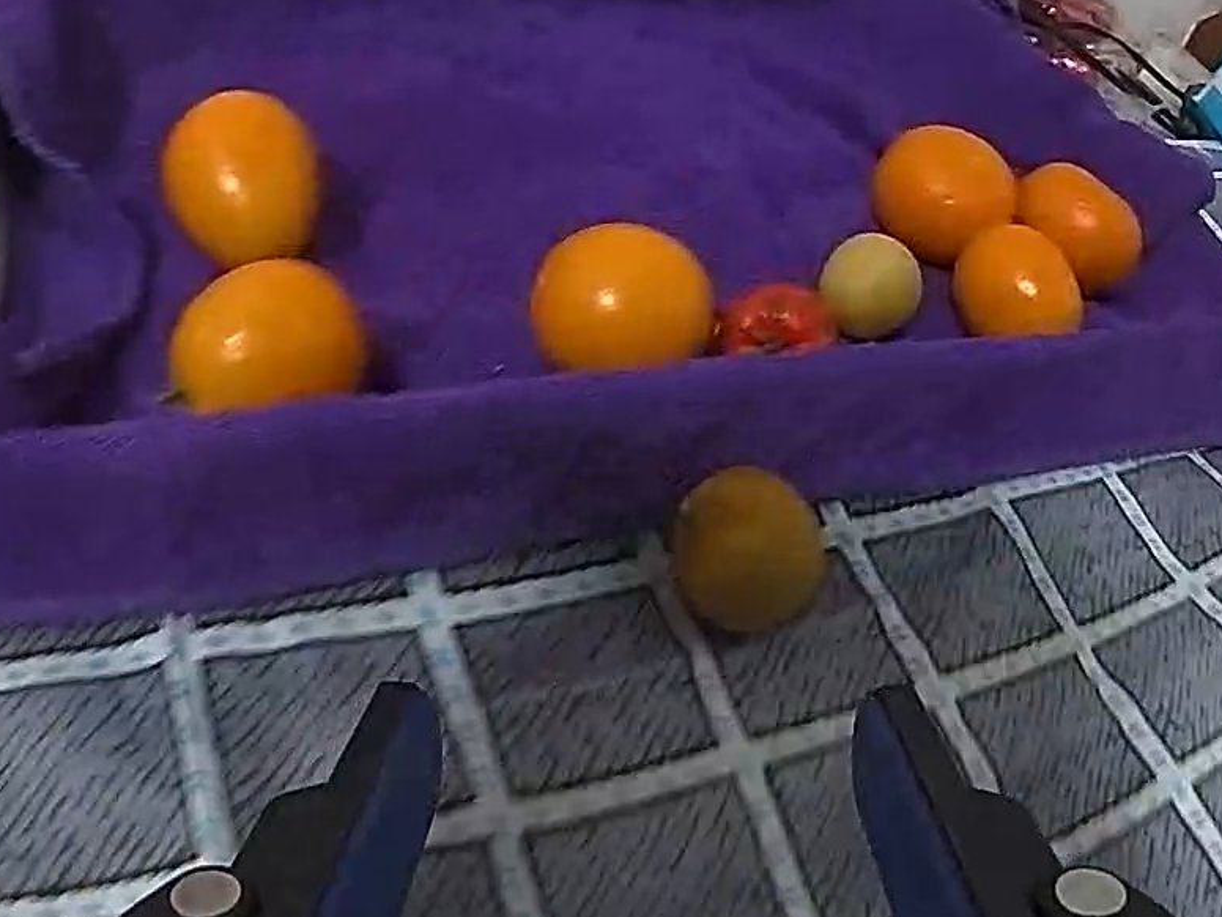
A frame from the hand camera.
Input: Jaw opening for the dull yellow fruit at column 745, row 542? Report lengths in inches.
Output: 1.0 inches
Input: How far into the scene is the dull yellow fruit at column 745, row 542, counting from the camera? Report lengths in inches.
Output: 6.2 inches
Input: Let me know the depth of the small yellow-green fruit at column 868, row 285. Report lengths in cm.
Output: 21.1 centimeters
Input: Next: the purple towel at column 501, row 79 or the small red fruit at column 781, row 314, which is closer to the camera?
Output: the small red fruit
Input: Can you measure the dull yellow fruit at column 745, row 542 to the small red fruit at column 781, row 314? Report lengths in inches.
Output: 2.1 inches
